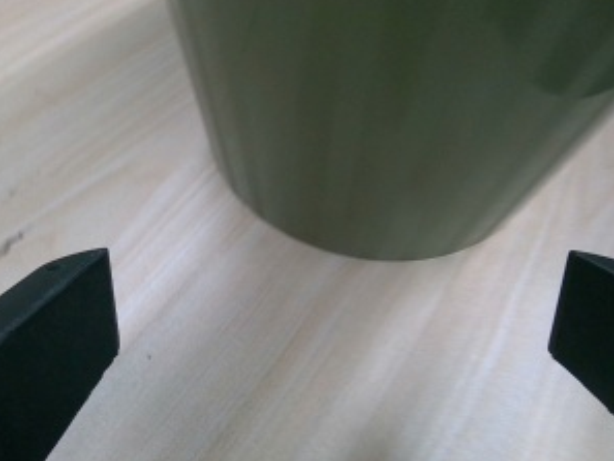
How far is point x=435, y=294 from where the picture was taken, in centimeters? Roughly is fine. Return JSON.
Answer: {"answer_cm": 18}
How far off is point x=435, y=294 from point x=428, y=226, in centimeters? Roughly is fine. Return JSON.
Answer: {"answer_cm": 3}
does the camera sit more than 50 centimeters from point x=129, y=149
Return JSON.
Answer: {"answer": false}
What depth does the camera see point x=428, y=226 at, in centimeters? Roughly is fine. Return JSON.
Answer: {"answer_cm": 17}
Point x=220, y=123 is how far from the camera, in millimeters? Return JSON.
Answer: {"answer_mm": 165}
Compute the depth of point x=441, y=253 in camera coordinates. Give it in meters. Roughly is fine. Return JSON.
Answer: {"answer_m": 0.19}
